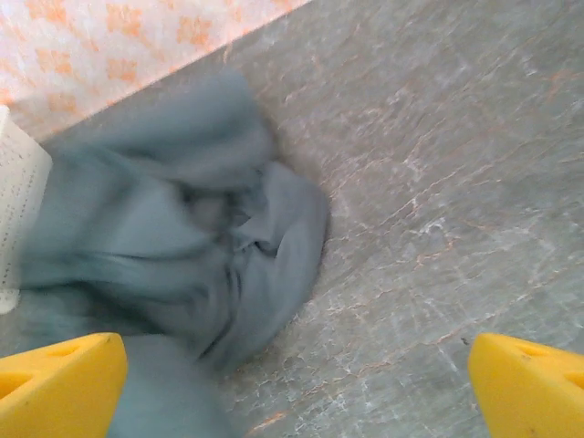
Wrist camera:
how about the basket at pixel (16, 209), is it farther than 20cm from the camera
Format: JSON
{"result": true}

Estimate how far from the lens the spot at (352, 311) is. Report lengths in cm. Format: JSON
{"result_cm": 33.8}

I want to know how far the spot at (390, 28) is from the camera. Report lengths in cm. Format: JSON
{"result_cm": 42.9}

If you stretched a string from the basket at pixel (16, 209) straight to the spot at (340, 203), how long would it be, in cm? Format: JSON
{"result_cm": 51.5}

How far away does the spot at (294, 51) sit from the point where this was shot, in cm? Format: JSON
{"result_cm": 48.2}

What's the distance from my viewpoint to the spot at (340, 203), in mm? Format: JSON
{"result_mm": 380}

